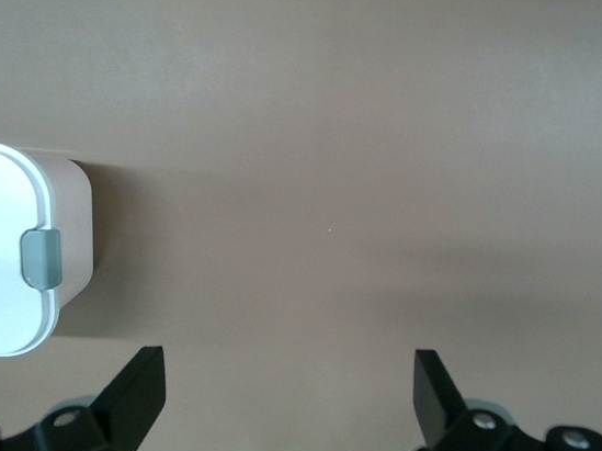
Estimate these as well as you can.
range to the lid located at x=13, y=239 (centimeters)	44
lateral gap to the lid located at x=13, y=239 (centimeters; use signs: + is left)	31
